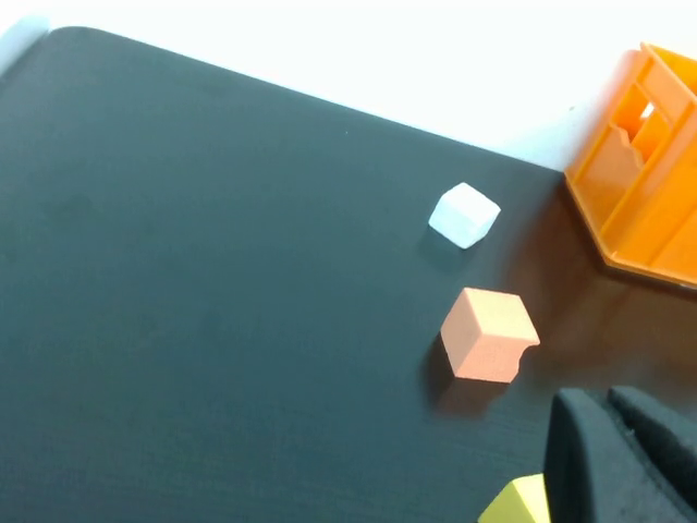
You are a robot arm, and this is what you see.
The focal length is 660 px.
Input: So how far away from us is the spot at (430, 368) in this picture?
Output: 378 mm, roughly.
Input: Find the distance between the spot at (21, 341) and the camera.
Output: 306 mm or so.
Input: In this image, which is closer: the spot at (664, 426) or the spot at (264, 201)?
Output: The spot at (664, 426), it seems.
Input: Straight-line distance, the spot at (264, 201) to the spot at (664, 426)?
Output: They're about 379 mm apart.
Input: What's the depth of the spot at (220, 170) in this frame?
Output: That's 466 mm.
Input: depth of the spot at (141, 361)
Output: It's about 319 mm away.
